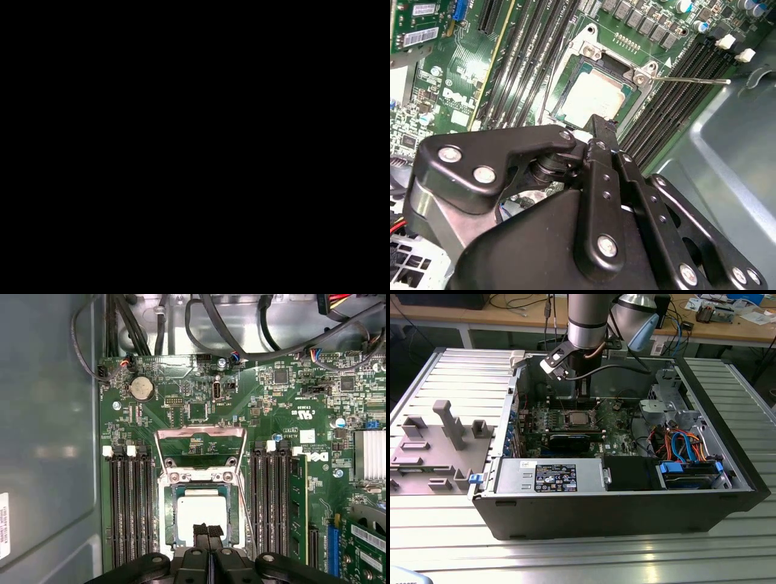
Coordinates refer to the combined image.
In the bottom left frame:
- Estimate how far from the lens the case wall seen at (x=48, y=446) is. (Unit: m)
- About 0.146 metres.
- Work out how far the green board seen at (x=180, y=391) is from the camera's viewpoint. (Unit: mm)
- About 212 millimetres.
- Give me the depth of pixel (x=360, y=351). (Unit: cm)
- About 20.7 centimetres.
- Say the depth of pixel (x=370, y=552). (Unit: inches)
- About 6.3 inches.
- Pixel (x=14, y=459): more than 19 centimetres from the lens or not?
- No.
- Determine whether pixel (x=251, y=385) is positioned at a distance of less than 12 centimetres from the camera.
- No.
